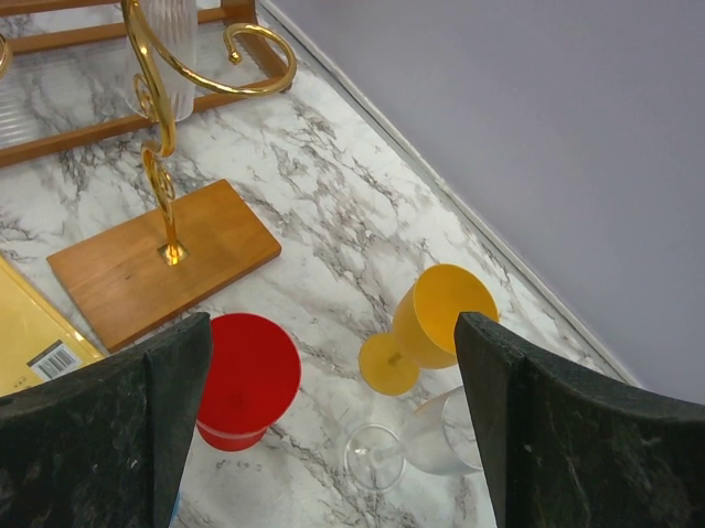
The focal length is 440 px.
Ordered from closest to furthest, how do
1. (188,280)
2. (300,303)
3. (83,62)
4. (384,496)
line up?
1. (384,496)
2. (188,280)
3. (300,303)
4. (83,62)

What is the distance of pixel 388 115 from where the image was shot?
2.343ft

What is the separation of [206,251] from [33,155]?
22.8 centimetres

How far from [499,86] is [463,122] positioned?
7.5 cm

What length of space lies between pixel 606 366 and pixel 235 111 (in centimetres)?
64.1

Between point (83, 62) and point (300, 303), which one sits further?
point (83, 62)

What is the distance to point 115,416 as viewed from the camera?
3.37 inches

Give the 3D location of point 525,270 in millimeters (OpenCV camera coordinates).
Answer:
(257, 10, 643)

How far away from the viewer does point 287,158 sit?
61.6 centimetres

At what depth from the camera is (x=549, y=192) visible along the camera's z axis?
0.576 meters

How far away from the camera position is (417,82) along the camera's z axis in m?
0.645

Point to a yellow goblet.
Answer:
(435, 325)

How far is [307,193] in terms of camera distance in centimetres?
59.5

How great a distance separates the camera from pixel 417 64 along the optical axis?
0.630 m

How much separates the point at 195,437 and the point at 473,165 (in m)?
0.509

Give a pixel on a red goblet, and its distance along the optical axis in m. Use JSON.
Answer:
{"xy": [247, 380], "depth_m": 0.323}

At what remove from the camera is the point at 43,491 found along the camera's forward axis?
0.066 metres

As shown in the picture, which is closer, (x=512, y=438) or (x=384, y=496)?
(x=512, y=438)

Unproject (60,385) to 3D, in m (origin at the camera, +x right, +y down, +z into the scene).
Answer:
(-0.059, 0.024, 0.086)
